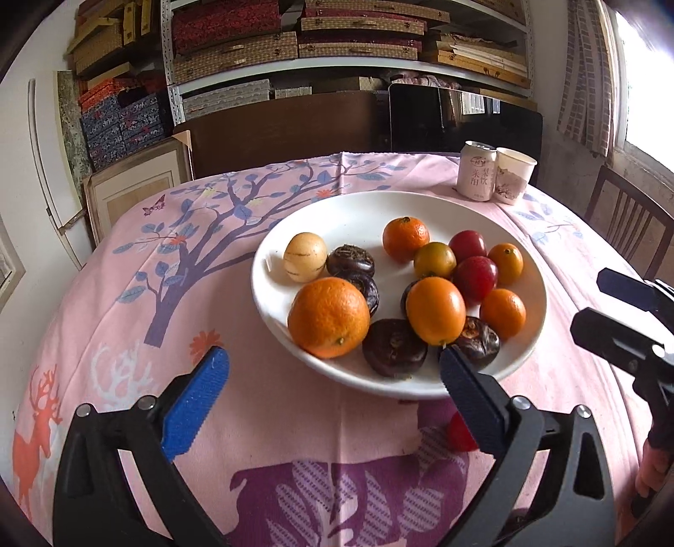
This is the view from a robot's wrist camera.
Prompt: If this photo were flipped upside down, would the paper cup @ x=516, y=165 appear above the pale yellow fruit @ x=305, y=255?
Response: No.

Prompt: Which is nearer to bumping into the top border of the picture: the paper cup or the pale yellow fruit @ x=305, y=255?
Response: The paper cup.

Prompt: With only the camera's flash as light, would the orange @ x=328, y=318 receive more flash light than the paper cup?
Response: Yes.

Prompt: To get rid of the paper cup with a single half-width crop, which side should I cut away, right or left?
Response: Right.

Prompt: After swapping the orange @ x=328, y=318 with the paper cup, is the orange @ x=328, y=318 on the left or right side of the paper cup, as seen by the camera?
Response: Right.

